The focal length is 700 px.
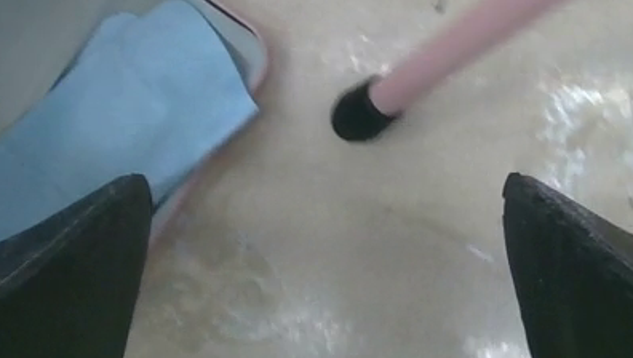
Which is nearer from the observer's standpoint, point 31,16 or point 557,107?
point 31,16

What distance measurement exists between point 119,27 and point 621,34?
18.7cm

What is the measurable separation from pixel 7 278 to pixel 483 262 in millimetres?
198

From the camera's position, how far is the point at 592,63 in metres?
0.25

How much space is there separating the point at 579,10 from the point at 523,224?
5.70 inches

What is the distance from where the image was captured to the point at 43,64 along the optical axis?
0.25 metres

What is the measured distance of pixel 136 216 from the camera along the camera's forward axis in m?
0.14

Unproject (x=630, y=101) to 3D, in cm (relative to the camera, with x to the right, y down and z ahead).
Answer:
(11.6, -2.9, 25.1)

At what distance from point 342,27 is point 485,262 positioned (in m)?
0.10

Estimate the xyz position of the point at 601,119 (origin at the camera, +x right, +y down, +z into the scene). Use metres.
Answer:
(0.105, -0.022, 0.252)

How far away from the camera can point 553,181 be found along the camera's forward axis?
0.26 meters

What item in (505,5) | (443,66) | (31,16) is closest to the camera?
(505,5)

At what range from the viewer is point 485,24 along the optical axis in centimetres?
18.5

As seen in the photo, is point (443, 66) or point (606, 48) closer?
point (443, 66)

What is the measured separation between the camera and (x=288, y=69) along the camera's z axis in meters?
0.26

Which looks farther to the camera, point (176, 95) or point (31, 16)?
point (176, 95)

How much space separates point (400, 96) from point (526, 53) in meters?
0.06

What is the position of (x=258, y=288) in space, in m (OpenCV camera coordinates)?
(-0.022, 0.041, 0.269)

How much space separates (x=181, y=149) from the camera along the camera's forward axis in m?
0.25

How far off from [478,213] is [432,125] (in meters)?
0.04

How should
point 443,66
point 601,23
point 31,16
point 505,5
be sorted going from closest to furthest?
point 505,5 → point 443,66 → point 31,16 → point 601,23

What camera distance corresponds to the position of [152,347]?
27.4 centimetres

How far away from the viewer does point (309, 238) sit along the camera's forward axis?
0.871ft
